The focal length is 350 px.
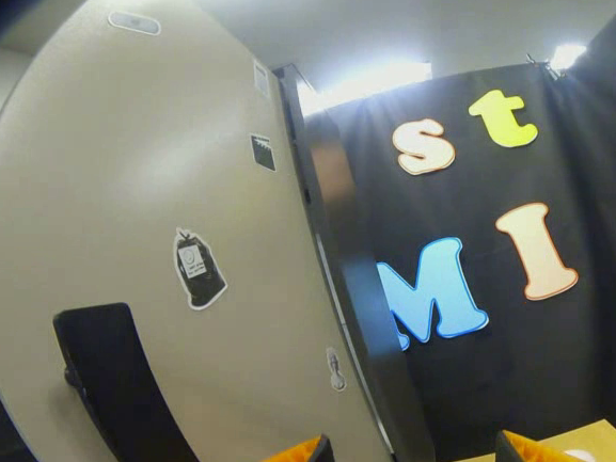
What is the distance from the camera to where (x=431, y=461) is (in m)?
0.45

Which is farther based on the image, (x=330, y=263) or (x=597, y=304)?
(x=597, y=304)

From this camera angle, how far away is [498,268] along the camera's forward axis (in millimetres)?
804

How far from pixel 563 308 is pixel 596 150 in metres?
0.55

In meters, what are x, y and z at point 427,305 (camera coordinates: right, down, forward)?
(0.318, 0.226, 0.852)

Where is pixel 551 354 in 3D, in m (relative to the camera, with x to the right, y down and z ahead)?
(0.610, 0.351, 0.651)

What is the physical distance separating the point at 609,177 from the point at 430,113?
0.66m

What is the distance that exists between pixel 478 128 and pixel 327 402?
1.08m

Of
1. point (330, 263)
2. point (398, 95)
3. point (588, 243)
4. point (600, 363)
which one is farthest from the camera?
point (398, 95)

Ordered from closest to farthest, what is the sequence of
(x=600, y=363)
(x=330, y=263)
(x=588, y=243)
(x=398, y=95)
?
(x=330, y=263)
(x=600, y=363)
(x=588, y=243)
(x=398, y=95)

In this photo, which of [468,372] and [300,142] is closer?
[300,142]

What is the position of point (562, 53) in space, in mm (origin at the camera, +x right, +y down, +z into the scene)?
(820, -809, 834)

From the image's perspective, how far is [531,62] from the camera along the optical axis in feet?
3.31

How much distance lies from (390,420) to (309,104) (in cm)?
49.8

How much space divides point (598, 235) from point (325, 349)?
864mm

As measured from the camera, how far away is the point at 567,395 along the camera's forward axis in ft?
1.93

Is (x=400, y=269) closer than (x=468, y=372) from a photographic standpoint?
No

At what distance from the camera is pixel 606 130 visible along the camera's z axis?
0.67 meters

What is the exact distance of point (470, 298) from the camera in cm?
80.2

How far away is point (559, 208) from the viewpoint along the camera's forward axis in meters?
0.78

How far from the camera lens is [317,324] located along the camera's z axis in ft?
1.09

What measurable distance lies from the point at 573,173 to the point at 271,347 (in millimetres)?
1018

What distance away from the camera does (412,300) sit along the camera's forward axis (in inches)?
34.50
